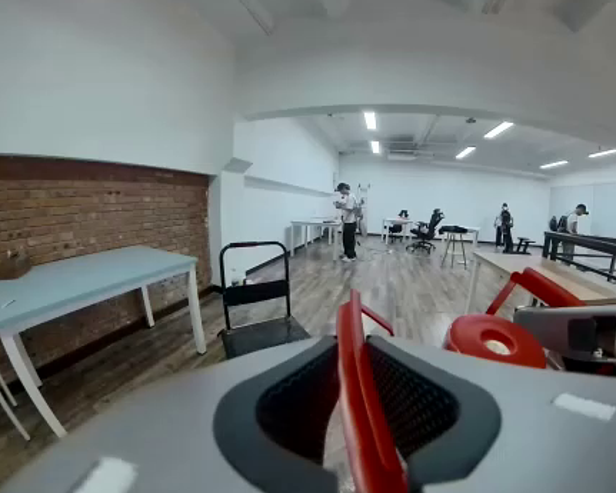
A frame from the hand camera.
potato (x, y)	potato not found
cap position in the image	(496, 340)
